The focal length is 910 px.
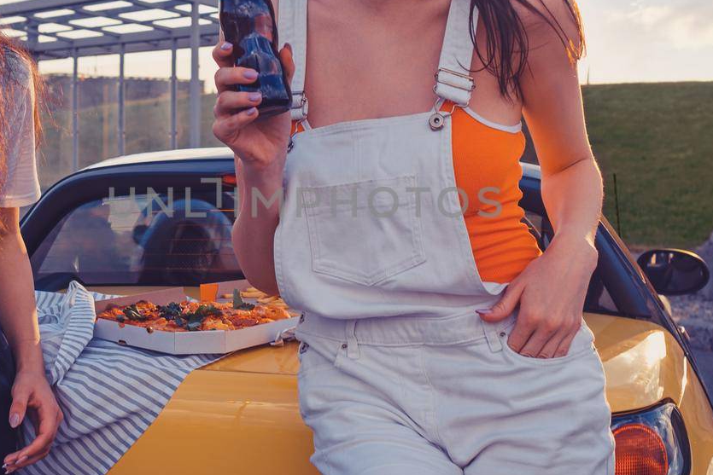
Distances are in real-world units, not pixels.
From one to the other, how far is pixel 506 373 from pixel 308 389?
1.12 feet

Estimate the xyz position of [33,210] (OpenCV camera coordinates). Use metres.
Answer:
(-1.10, -0.09, 3.03)

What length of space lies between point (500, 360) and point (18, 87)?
113 cm

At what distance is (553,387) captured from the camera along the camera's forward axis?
1.54 metres

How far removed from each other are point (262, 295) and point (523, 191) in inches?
33.7

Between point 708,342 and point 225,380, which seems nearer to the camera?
point 225,380

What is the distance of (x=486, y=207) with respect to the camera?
5.29 ft

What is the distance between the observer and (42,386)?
1788 mm

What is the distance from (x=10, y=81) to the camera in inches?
72.7

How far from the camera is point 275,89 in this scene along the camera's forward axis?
1.55 metres

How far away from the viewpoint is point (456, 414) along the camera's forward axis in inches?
59.3

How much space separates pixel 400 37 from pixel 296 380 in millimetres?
734

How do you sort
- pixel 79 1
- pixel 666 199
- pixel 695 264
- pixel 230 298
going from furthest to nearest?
pixel 666 199 → pixel 79 1 → pixel 695 264 → pixel 230 298

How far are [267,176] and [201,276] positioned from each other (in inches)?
51.4

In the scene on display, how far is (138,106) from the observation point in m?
20.5

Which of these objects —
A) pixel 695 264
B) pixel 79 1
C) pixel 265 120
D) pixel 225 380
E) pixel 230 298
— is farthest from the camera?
pixel 79 1

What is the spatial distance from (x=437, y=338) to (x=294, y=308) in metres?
0.28

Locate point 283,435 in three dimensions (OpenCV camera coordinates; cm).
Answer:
(-14, 37, 174)

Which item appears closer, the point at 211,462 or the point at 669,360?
the point at 211,462

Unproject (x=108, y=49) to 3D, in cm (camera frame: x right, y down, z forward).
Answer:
(-534, -403, 1910)

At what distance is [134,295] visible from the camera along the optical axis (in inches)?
107

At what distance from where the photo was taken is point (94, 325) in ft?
7.20

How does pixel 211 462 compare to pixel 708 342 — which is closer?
pixel 211 462
